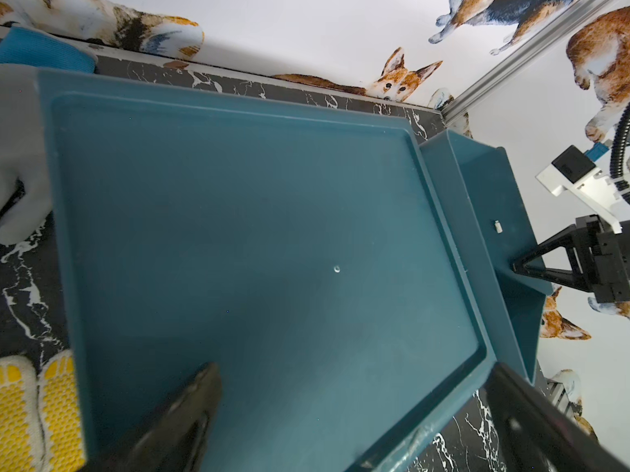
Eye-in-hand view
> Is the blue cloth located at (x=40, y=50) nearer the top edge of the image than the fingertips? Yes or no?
Yes
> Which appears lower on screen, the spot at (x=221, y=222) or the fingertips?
The fingertips
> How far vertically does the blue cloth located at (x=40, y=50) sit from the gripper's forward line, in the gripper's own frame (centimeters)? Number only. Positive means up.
10.8
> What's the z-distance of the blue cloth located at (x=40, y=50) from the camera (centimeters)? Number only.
26.2
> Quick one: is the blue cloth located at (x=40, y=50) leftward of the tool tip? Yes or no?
Yes
